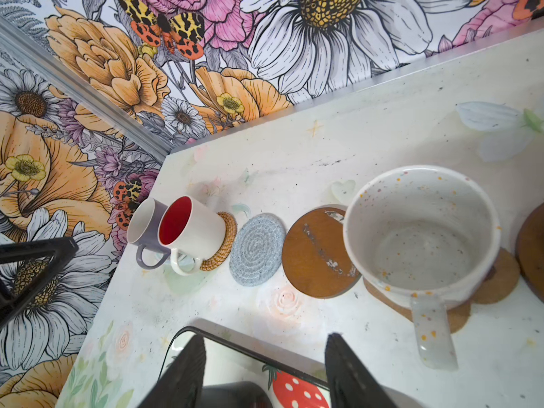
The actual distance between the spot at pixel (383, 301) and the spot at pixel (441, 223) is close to 8.9 centimeters.
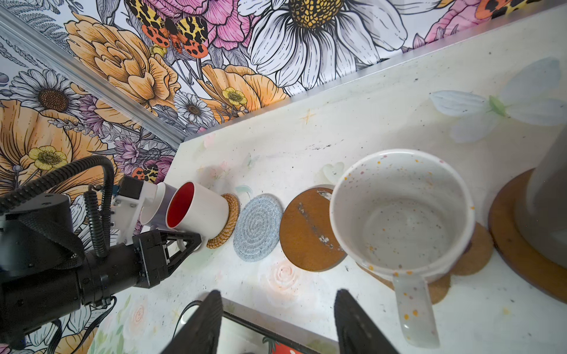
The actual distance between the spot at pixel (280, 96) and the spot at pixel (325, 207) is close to 32.4 centimeters.
